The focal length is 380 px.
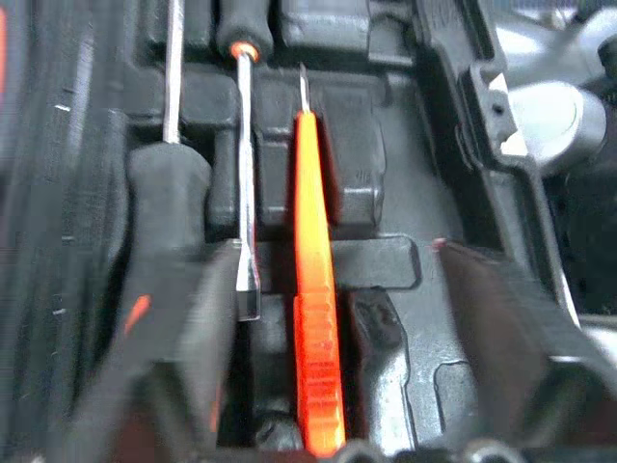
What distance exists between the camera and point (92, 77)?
11.3cm

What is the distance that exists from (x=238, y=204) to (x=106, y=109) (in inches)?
1.90

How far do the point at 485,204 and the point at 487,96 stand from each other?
40 mm

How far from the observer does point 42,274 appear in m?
0.093

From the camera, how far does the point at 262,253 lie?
0.121m

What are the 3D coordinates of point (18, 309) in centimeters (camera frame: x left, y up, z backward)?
(6.9, -1.8, -9.0)

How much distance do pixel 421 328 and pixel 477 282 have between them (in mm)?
51

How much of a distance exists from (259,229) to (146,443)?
6.9cm

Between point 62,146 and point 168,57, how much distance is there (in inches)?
1.90

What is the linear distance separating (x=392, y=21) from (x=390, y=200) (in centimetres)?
8.0

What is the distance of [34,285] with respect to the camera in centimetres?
9.2

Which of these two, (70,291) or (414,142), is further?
(414,142)

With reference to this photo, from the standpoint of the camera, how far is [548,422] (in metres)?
0.068

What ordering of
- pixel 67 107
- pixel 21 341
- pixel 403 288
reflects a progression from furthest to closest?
1. pixel 403 288
2. pixel 67 107
3. pixel 21 341

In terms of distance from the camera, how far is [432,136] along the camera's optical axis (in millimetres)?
155

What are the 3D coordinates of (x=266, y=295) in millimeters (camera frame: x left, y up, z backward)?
(13, -19, -116)

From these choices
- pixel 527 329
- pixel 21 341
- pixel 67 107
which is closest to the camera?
pixel 527 329

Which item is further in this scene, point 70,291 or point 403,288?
point 403,288

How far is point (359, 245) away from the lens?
0.136 metres

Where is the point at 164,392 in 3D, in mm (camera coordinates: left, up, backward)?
(24, -26, -62)

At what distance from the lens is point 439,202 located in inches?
5.81

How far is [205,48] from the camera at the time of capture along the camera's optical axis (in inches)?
5.45

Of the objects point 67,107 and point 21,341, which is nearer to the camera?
point 21,341
